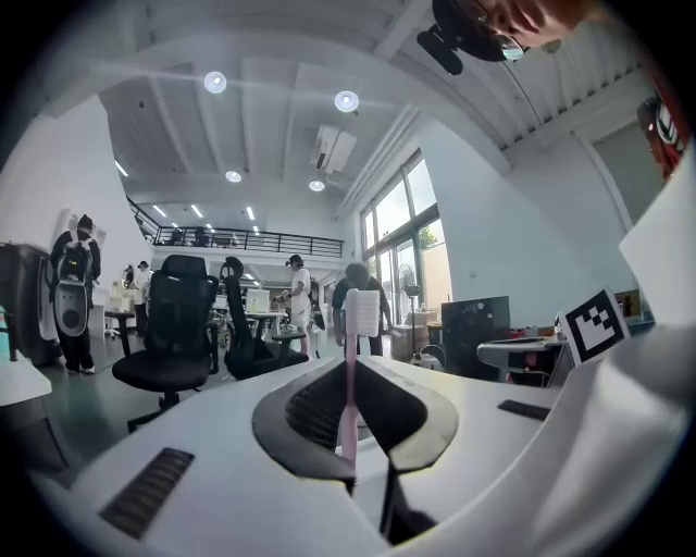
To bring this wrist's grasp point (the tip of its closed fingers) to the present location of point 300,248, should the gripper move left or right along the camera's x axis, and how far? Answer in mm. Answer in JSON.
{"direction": "left", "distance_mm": 1915}

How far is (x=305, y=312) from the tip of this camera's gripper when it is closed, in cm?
245.8

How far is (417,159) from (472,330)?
432.5cm

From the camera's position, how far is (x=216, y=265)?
18.590 feet

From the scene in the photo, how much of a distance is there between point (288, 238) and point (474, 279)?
6.281m

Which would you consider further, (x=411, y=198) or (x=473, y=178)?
(x=411, y=198)

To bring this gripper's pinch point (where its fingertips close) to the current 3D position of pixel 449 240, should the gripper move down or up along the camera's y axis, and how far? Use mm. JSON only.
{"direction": "up", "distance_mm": 627}

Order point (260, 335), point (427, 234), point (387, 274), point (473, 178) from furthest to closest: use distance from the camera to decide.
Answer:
1. point (387, 274)
2. point (427, 234)
3. point (473, 178)
4. point (260, 335)

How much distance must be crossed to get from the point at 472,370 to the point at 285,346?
179.5cm

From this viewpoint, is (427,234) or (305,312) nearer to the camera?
(305,312)

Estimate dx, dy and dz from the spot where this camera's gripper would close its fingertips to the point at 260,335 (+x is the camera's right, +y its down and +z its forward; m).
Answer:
(-0.842, 0.529, 1.317)

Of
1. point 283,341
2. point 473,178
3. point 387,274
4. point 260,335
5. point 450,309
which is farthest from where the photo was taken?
point 387,274

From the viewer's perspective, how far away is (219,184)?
5.387m

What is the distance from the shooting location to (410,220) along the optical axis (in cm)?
376.0

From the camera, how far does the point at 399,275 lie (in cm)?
410.2

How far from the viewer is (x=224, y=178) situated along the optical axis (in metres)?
5.439

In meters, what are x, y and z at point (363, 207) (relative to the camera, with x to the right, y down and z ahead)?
(0.638, -2.638, 6.112)

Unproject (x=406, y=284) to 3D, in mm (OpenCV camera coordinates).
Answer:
(1435, 229, 3887)

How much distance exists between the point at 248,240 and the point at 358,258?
4.424 metres

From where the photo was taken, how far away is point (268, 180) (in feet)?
20.302

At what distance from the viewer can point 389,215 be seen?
187.38 inches

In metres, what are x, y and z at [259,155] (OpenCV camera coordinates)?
(-3.311, -4.533, 4.970)

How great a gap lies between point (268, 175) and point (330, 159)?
10.721 ft

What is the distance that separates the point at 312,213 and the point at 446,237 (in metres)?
5.806

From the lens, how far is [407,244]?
13.040 ft

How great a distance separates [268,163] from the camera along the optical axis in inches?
214.28

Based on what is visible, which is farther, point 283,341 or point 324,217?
point 324,217
